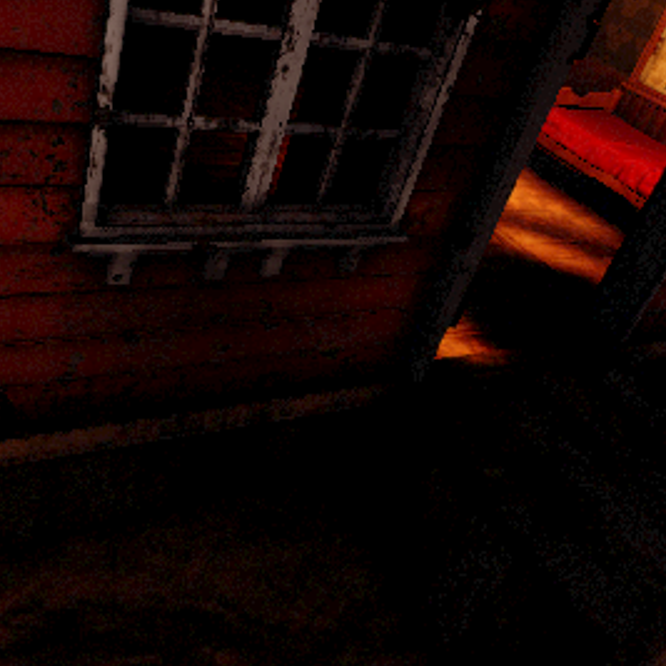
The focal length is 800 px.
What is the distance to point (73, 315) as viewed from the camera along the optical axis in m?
2.91

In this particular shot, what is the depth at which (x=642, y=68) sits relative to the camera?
8.20 meters

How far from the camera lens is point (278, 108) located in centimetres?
290

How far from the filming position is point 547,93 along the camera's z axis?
3376mm

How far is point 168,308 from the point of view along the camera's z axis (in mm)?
3141

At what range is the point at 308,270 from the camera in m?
3.42

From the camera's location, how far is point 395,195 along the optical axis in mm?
3417

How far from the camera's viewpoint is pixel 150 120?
267cm

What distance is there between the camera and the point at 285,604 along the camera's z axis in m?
3.93
